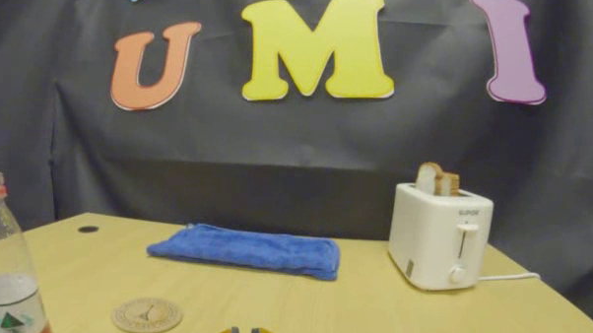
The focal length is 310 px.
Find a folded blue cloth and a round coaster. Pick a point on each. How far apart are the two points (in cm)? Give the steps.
Folded blue cloth: pixel (247, 251), depth ≈ 54.4 cm
Round coaster: pixel (147, 315), depth ≈ 34.2 cm
Offset across the image ≈ 13.1 cm
Depth offset = 54.4 - 34.2 = 20.2 cm
Total distance = √(offset across the image² + depth offset²) = √(13.1² + 20.2²) = 24.1 cm
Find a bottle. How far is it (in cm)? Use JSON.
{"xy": [13, 294], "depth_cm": 16.2}
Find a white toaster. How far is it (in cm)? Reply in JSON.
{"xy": [438, 234], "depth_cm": 39.0}
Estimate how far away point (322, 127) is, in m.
0.64
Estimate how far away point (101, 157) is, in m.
0.83
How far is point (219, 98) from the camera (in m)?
0.73
